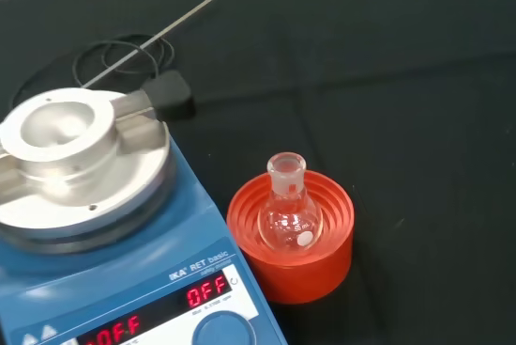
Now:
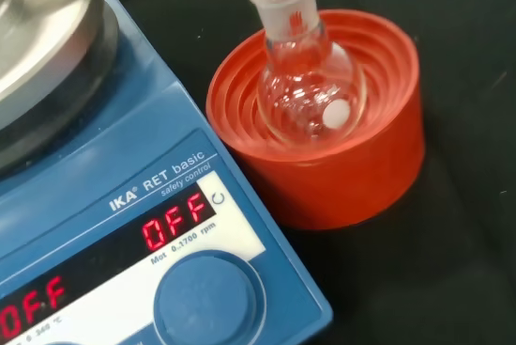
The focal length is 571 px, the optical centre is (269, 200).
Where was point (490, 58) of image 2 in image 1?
[397, 209]
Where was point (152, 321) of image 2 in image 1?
out of view
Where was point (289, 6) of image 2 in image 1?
[290, 179]
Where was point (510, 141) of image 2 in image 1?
[402, 265]
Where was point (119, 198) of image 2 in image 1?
[175, 273]
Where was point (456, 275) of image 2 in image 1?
[361, 342]
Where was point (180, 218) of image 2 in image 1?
[210, 290]
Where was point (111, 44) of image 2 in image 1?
[172, 173]
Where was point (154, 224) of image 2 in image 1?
[194, 291]
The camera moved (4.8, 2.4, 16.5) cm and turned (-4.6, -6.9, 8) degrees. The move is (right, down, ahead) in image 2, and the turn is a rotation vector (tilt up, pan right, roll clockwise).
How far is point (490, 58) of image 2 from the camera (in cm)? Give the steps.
In image 1: (397, 209)
Lens distortion: small
With the camera's turn undone = (397, 209) rotated by (4.6, 6.9, -8) degrees = (469, 139)
Disparity in y = 139 - 58 = 81 px
Pixels from centre = 139 - 200 = -61 px
Depth = (focal length * move down - pixels from centre * move ahead) / disparity = (571 * 2.4 - (-61) * 16.5) / 81 = (1370.4 - (-1006.5)) / 81 = 2376.9 / 81 = 29.3 cm
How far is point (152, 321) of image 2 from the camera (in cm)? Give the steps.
In image 1: out of view, so can't triangulate
Estimated depth ~ 20.7 cm
